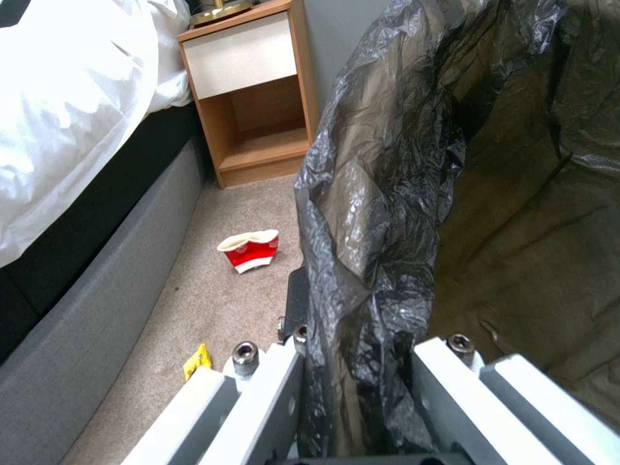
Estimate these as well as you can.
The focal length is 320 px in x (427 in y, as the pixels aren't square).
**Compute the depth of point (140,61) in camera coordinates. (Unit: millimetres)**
747

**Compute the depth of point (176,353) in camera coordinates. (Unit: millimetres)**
681

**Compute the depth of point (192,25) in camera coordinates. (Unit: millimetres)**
1024

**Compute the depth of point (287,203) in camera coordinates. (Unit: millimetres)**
1014

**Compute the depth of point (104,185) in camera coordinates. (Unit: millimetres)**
690

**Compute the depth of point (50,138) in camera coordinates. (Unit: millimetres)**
565

